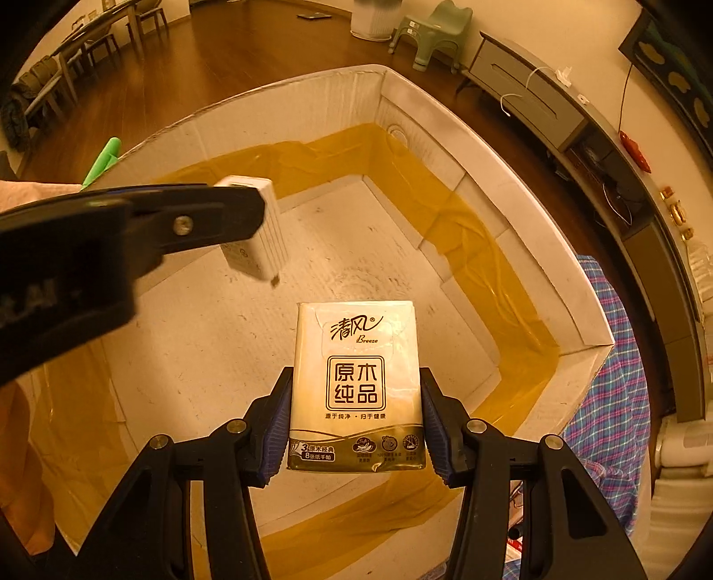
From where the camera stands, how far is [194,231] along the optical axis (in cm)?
6.2

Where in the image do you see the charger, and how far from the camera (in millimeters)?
[256, 243], 97 millimeters

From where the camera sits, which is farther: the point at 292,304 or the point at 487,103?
the point at 487,103

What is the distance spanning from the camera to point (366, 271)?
218 millimetres

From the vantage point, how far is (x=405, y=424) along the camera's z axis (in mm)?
92

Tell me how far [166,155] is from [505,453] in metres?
0.199

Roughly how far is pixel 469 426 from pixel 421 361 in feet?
0.423

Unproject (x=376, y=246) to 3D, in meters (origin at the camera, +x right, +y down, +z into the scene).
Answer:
(0.017, -0.047, 0.226)

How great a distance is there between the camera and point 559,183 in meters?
1.012

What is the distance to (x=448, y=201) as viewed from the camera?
16.5 centimetres

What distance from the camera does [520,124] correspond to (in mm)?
1103

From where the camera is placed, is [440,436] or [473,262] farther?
[473,262]

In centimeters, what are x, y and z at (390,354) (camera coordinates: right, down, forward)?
(1.3, 2.0, 10.6)

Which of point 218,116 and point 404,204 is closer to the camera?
point 218,116

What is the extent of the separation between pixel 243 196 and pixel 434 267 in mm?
175

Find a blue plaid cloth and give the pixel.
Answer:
[615, 379]

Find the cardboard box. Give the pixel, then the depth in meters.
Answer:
(513,196), 0.119 meters

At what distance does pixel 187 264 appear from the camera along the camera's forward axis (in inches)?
7.86

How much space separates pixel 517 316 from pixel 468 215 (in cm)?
7.3

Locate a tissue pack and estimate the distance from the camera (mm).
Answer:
(357, 384), 101 mm

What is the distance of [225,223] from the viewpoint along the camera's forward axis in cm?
7.2
